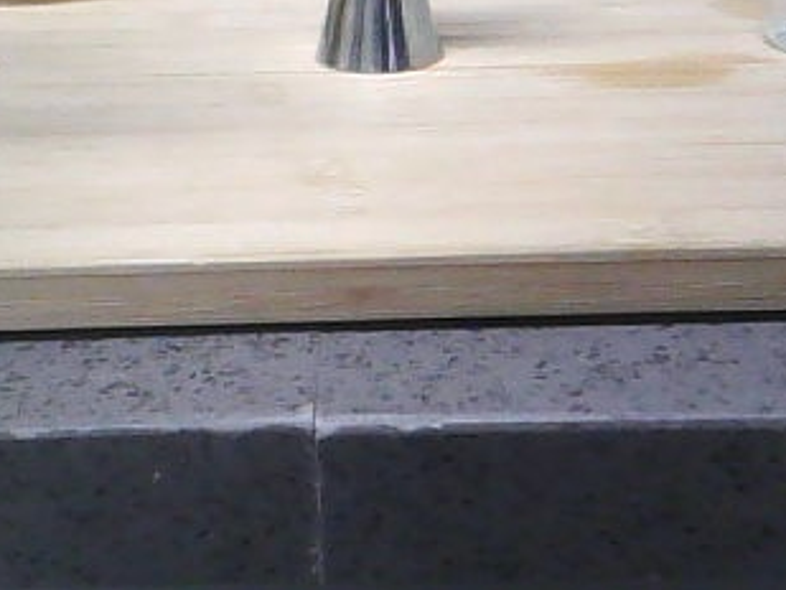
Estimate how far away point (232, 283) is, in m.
0.27
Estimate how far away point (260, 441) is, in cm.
24.5
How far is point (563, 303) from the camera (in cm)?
27.1
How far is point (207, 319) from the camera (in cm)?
27.0
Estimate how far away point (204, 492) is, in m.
0.25
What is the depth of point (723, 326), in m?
0.27
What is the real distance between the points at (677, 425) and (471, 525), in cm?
4.5
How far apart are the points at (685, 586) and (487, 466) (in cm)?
7.2
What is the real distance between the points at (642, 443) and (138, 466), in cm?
9.9
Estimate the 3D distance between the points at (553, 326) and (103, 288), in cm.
9.7
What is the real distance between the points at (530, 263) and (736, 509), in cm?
6.5
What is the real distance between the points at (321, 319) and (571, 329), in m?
0.05
